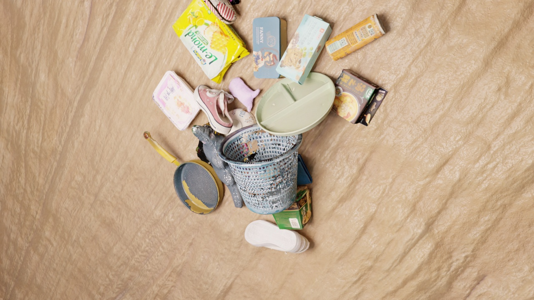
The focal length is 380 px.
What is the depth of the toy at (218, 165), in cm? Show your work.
Endpoints: (194, 125), (242, 205)
Actual span ~ 29.5 cm
Span in pixels = sqrt((242 - 194)**2 + (205 - 125)**2) = 93 px
Distance from the camera = focal length * actual span / span in pixels = 380 * 29.5 / 93 = 120.5 cm
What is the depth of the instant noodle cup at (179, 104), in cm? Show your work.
Endpoints: (160, 81), (193, 119)
Actual span ~ 17.1 cm
Span in pixels = sqrt((193 - 160)**2 + (119 - 81)**2) = 50 px
Distance from the camera = focal length * actual span / span in pixels = 380 * 17.1 / 50 = 130.0 cm
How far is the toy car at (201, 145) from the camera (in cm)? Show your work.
Endpoints: (208, 123), (199, 158)
Actual span ~ 12.2 cm
Span in pixels = sqrt((208 - 199)**2 + (158 - 123)**2) = 36 px
Distance from the camera = focal length * actual span / span in pixels = 380 * 12.2 / 36 = 128.8 cm
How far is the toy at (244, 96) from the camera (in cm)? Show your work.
Endpoints: (228, 85), (253, 100)
Actual span ~ 8.9 cm
Span in pixels = sqrt((253 - 228)**2 + (100 - 85)**2) = 29 px
Distance from the camera = focal length * actual span / span in pixels = 380 * 8.9 / 29 = 116.6 cm
